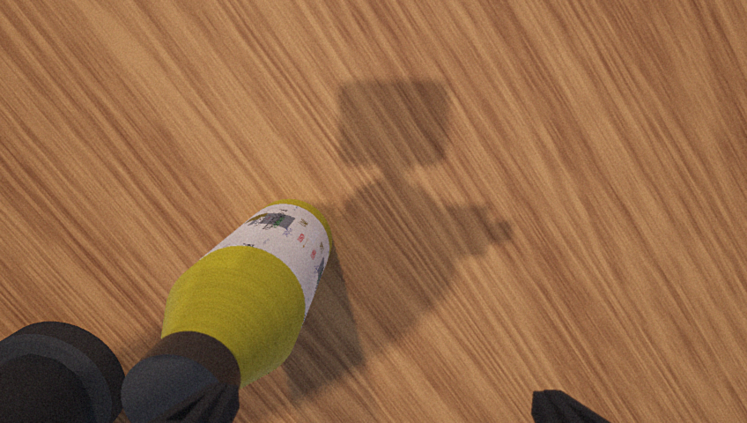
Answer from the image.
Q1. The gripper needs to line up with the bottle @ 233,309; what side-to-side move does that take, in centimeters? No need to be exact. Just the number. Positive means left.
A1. +5

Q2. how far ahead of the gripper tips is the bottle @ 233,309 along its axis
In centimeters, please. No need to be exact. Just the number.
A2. 6

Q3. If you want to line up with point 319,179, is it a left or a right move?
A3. left

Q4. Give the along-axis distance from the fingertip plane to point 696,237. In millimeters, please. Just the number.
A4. 192

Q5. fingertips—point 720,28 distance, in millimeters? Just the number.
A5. 280

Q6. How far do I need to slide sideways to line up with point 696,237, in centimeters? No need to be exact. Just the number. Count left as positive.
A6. -19

